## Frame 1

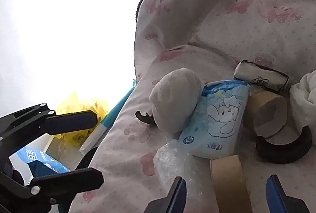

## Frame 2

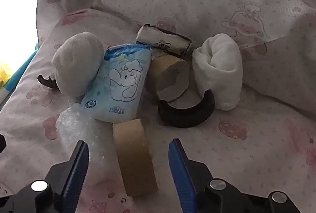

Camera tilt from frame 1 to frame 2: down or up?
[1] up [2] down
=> [2] down
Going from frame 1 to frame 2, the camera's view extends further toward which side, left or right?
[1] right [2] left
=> [1] right
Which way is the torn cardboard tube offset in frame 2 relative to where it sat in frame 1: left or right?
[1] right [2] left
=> [2] left
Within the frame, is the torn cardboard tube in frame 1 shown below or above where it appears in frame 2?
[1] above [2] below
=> [2] below
